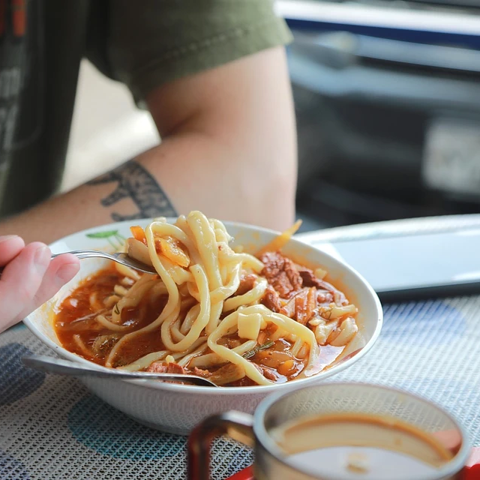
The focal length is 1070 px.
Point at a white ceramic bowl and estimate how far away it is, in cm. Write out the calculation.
Position in the image: (205, 399)
Edges: (40, 339), (382, 318)
Span in pixels = sqrt((382 - 40)**2 + (339 - 318)**2) = 343 px
True span ~ 19.4 cm
Depth = focal length * true span / span in pixels = 1070 * 19.4 / 343 = 60.5 cm
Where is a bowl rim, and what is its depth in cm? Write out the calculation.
Position in the image: (226, 391)
Edges: (25, 319), (379, 331)
Span in pixels = sqrt((379 - 25)**2 + (331 - 319)**2) = 354 px
True span ~ 19.1 cm
Depth = focal length * true span / span in pixels = 1070 * 19.1 / 354 = 57.7 cm
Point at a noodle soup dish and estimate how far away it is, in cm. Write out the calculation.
Position in the image: (205, 316)
Edges: (25, 319), (379, 313)
Span in pixels = sqrt((379 - 25)**2 + (319 - 313)**2) = 354 px
True span ~ 22.2 cm
Depth = focal length * true span / span in pixels = 1070 * 22.2 / 354 = 67.1 cm
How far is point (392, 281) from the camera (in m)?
0.756
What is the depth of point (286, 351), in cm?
63.8
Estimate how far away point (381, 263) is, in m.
0.785
